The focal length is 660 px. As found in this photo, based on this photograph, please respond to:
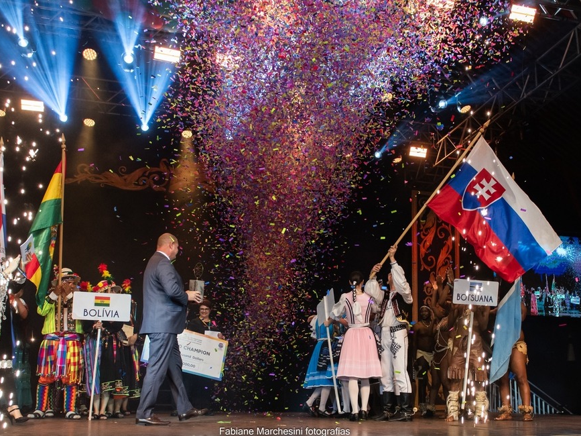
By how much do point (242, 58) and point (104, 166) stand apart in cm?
316

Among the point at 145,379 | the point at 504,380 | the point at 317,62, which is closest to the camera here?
the point at 145,379

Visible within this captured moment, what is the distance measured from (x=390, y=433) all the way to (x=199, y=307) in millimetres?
4419

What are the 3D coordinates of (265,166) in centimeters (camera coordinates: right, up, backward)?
(-41, 85, -1103)

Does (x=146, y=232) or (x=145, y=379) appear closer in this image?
(x=145, y=379)

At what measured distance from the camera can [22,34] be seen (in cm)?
940

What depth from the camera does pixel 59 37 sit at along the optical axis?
999 centimetres

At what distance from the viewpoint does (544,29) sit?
9.77 metres

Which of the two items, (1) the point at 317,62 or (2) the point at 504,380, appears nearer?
(2) the point at 504,380

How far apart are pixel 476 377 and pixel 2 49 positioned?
8.25 meters

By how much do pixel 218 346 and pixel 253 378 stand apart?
243 cm

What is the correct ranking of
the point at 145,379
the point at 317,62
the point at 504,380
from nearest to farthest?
the point at 145,379 → the point at 504,380 → the point at 317,62

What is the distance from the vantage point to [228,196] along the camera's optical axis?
37.1 feet

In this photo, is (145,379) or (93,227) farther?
(93,227)

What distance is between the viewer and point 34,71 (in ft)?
34.0

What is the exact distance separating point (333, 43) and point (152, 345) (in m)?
5.63

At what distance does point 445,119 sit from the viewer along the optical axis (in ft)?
39.3

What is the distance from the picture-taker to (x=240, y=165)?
36.6ft

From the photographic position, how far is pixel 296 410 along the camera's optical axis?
1090 centimetres

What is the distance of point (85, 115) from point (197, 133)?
1.91 m

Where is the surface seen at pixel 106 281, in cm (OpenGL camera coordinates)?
(-225, -78, -812)

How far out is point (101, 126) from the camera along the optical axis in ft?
37.4

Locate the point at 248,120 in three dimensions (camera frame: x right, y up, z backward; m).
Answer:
(-0.67, 1.57, -10.64)
